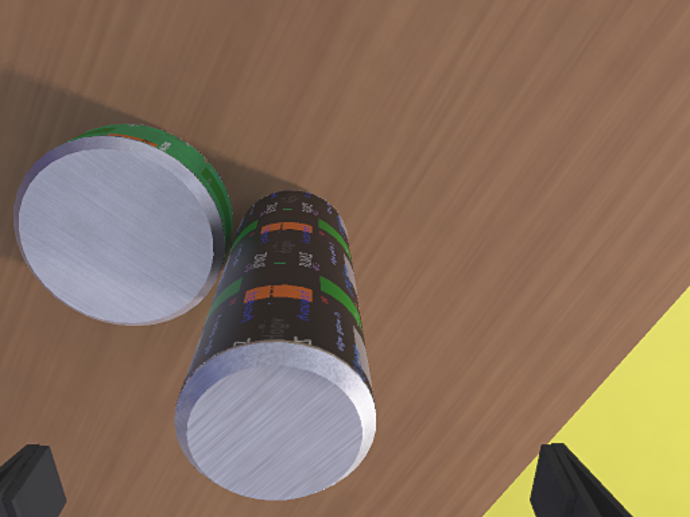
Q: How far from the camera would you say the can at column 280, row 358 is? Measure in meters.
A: 0.128 m
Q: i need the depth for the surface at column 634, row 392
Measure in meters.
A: 1.098 m
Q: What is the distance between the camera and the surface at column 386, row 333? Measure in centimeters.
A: 28.3 cm
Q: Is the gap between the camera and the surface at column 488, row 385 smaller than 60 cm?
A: Yes
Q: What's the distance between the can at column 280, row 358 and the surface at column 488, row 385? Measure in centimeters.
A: 20.5 cm
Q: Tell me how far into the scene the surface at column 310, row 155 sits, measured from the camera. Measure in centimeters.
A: 24.1 cm
